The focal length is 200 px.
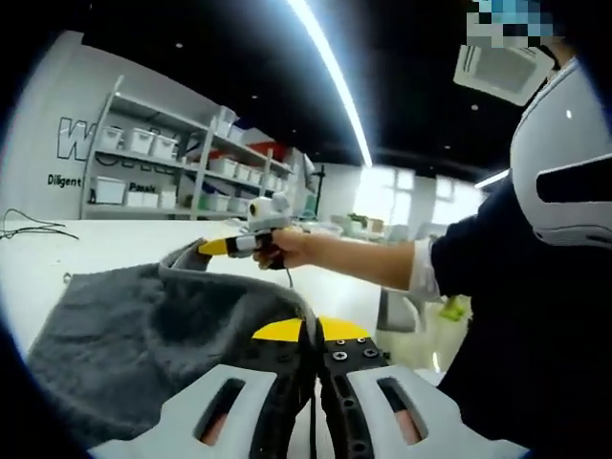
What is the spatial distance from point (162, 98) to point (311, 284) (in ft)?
10.570

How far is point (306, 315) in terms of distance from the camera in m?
0.109

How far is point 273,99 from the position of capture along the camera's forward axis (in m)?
3.100

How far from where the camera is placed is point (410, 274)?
12.67 inches

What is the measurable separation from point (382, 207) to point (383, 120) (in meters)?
2.449

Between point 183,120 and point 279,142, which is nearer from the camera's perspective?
point 183,120

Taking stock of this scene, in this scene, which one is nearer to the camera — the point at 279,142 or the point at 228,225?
the point at 228,225

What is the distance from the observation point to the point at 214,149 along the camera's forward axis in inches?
119.94

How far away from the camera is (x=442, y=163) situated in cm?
402.8

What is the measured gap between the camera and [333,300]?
1.406ft

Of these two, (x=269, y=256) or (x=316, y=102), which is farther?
(x=316, y=102)

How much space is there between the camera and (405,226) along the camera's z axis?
152.57 inches

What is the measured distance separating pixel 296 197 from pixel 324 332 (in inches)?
213.75

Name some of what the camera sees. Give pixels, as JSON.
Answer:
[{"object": "dark sleeve", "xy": [497, 258]}, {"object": "grey towel", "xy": [142, 335]}]

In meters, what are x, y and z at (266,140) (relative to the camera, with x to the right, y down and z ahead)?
(-1.041, -2.109, 4.406)

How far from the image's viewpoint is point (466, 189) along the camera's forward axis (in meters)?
4.217

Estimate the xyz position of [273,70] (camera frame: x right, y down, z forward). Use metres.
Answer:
(-0.527, -2.307, 2.245)

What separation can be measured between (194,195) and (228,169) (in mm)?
774
